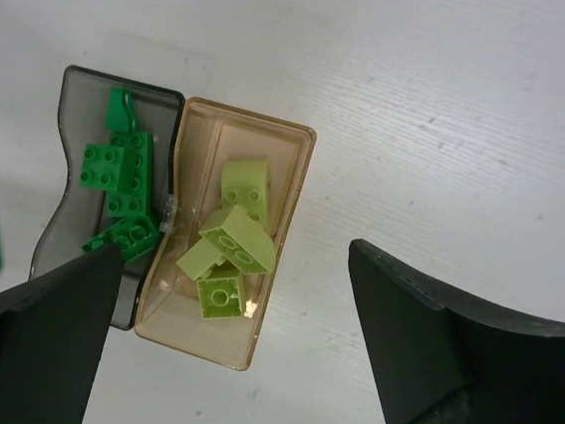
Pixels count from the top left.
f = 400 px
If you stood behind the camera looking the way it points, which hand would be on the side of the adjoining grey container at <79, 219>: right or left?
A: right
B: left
B
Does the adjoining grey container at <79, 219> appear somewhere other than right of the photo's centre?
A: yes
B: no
A
